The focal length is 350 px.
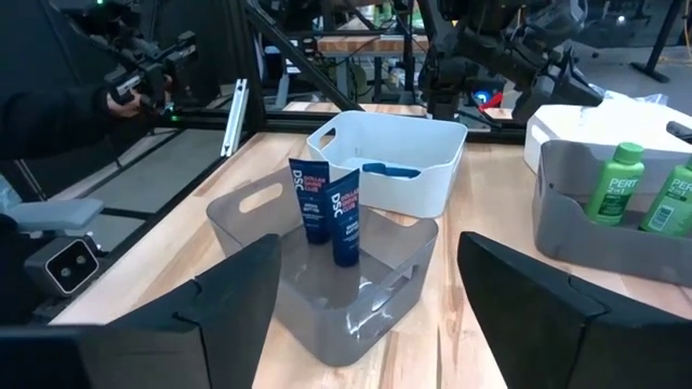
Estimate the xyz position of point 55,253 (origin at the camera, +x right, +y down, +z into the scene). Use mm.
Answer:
(-280, 60, 338)

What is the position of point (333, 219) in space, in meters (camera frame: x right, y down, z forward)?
(-0.010, 0.027, 0.340)

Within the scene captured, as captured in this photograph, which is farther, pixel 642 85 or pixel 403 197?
pixel 642 85

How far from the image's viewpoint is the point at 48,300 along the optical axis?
0.349m

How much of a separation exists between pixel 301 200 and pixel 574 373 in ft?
1.102

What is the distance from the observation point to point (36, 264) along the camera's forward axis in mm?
328

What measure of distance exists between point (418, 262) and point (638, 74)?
15.015ft

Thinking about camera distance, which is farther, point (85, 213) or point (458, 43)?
point (85, 213)

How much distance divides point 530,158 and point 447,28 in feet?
0.817

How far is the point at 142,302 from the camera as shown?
1.154ft

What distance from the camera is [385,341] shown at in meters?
0.302

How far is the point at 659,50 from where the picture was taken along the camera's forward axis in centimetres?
354.5

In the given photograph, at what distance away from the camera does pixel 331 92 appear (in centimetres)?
63.4

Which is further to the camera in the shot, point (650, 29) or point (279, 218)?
point (650, 29)

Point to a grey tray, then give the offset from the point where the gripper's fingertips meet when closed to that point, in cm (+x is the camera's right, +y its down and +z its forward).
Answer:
[243,211], offset (-12.2, 0.3, 28.2)

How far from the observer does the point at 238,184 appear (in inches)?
21.31

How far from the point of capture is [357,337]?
26.5cm

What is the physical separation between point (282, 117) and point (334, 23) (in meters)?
1.263
